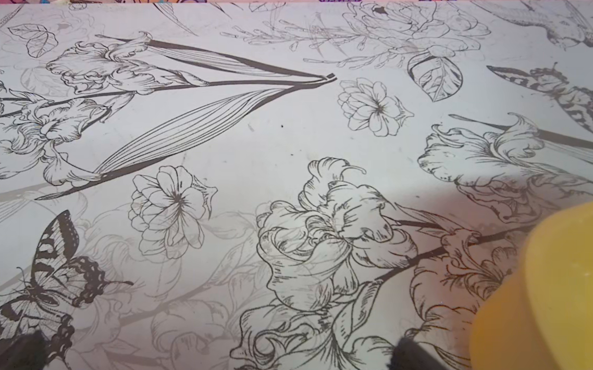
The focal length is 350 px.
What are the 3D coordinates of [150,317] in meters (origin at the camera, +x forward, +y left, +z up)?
(0.176, 0.076, -0.065)

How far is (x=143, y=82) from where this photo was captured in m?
0.28

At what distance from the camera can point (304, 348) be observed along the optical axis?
0.598 feet

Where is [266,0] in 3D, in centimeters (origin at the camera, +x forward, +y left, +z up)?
(40.3, 3.7, 20.6)

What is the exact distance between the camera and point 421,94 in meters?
0.31

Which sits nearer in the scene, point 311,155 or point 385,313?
point 385,313

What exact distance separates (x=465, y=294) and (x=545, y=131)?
0.16 meters

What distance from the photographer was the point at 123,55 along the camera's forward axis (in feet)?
0.97

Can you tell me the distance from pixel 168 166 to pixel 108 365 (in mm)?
117

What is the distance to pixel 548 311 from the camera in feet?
0.48

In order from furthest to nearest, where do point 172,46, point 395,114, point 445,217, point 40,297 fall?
point 172,46 → point 395,114 → point 445,217 → point 40,297

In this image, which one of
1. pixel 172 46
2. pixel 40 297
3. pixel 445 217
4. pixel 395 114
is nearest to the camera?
pixel 40 297

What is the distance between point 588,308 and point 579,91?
0.20 m

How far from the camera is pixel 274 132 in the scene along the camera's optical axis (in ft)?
0.86

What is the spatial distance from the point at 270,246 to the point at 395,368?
0.383ft

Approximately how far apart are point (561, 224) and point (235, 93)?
0.21 metres

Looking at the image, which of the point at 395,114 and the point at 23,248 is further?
the point at 395,114

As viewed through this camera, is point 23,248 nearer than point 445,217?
Yes

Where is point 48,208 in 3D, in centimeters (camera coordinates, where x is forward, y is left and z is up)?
(19.8, 15.8, -1.5)

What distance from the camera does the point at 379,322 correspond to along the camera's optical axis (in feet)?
0.65

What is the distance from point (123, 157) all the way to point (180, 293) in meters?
0.10

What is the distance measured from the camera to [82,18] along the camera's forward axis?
32.3 cm

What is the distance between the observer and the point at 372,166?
0.26 metres
